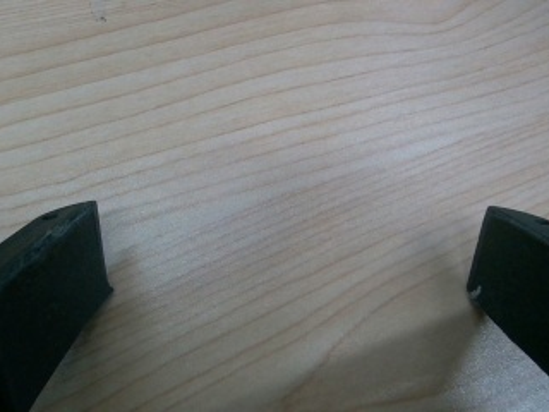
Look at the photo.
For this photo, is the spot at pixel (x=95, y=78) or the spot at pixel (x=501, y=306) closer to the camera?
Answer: The spot at pixel (x=501, y=306)
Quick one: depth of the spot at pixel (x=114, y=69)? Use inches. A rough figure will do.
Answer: 5in
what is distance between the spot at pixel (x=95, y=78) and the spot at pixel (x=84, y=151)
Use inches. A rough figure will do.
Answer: 1in
